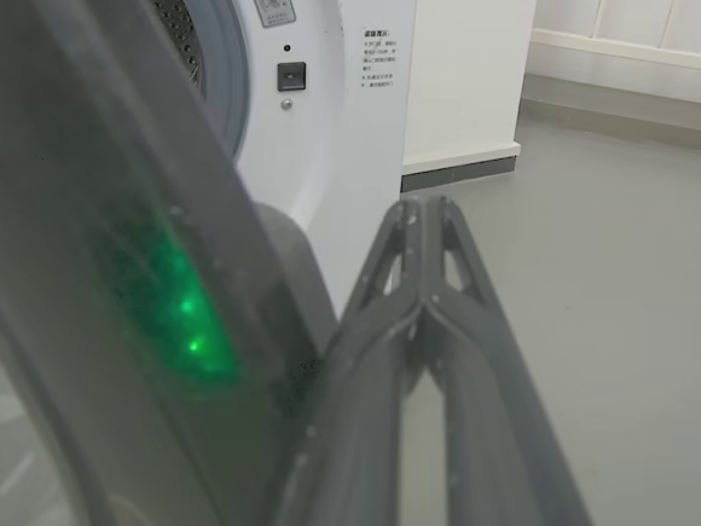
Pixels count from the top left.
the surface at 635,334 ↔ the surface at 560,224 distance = 33.5 centimeters
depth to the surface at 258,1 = 41.2 centimeters
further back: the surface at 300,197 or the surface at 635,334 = the surface at 635,334
